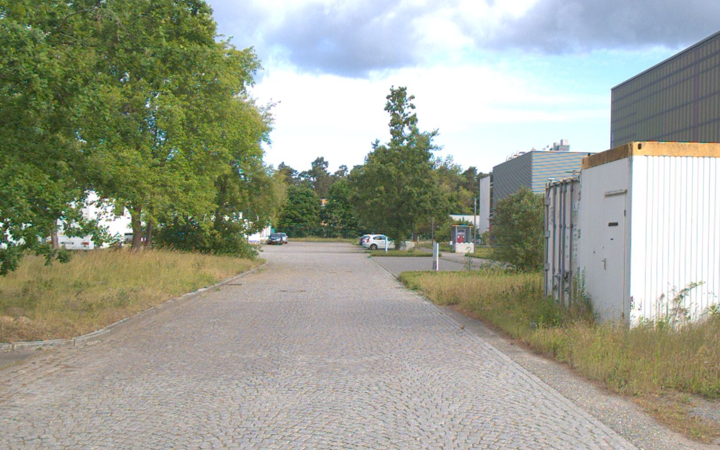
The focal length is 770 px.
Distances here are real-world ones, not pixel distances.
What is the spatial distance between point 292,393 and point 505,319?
250 inches

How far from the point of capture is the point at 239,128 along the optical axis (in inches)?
1194

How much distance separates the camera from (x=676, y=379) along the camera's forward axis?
814 centimetres

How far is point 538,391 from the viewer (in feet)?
25.9

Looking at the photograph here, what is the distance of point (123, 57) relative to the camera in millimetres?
11281

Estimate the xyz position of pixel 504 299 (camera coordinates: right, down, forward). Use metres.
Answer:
(2.99, 1.47, 15.92)

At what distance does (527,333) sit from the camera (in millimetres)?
11837

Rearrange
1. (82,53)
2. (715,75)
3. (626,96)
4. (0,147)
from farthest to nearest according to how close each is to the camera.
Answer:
(626,96) → (715,75) → (0,147) → (82,53)

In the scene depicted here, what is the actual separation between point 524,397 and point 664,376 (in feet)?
5.97

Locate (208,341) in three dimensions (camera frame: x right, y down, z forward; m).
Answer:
(-2.34, 1.71, 11.88)

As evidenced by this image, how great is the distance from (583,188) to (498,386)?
6097 mm

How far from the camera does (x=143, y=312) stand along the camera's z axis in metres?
14.9

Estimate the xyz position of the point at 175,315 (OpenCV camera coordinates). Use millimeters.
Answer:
(-3932, 1840, 16426)

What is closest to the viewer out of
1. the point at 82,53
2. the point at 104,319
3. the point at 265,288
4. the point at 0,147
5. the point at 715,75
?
the point at 82,53

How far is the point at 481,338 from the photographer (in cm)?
1208

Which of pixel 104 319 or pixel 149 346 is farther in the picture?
pixel 104 319

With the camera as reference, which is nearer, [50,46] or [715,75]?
[50,46]

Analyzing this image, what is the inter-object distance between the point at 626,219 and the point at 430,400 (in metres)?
5.18

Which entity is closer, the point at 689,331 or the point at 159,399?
the point at 159,399

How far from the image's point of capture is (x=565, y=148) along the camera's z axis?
77.9 metres

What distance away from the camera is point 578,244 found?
13.8 meters

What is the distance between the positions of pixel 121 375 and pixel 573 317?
23.4 feet

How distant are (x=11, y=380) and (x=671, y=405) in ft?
23.1
